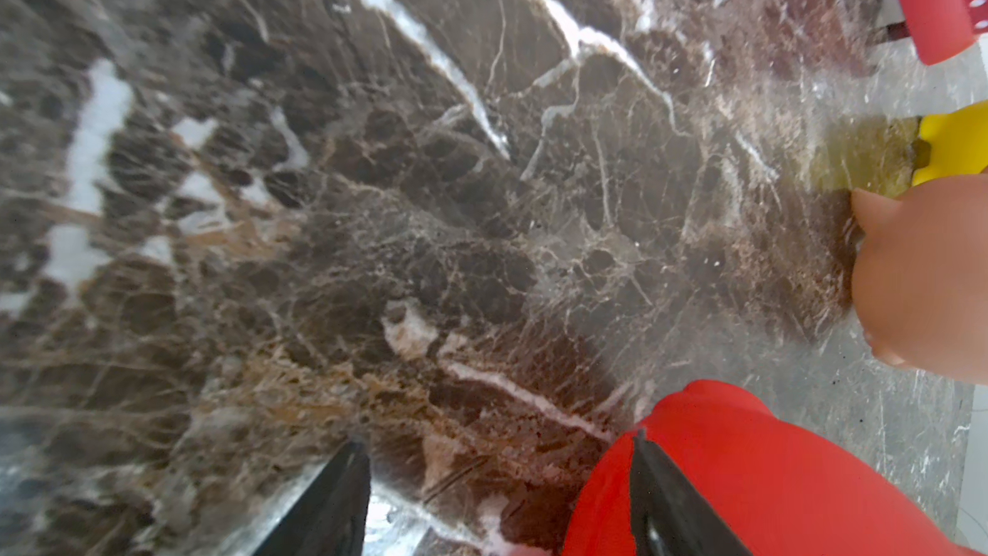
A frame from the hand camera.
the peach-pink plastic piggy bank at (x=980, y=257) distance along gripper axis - 12.5 cm
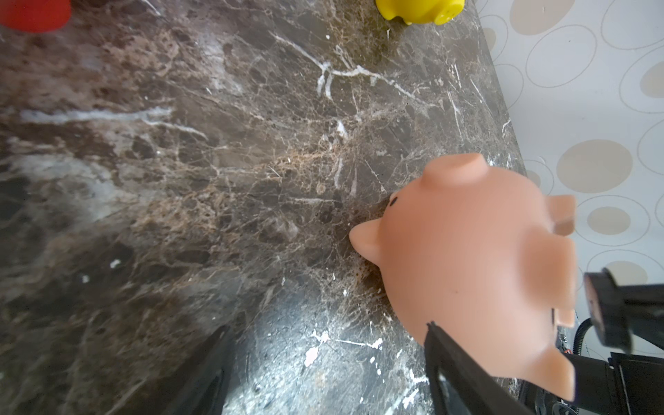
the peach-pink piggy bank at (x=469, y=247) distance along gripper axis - 2.5 cm
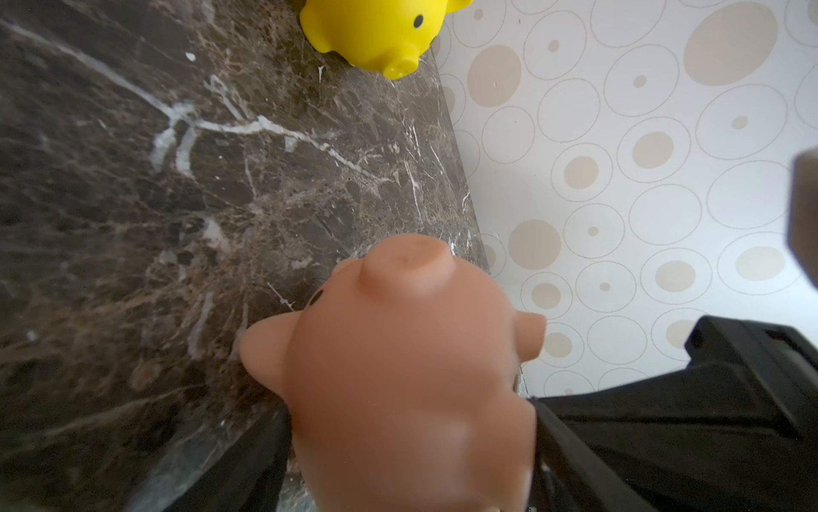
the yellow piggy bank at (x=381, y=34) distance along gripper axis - 17.3 cm
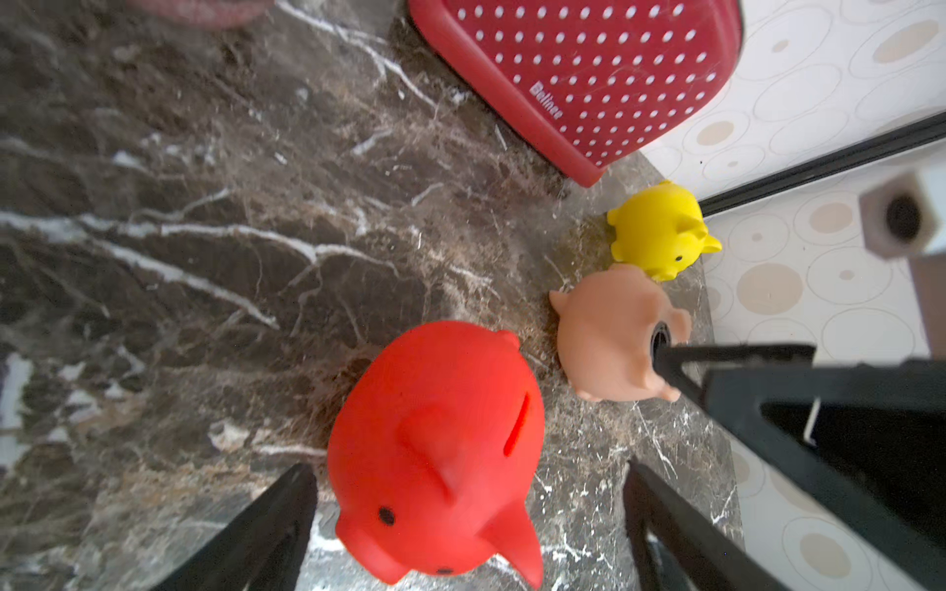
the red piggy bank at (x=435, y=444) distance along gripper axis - 2.7 cm
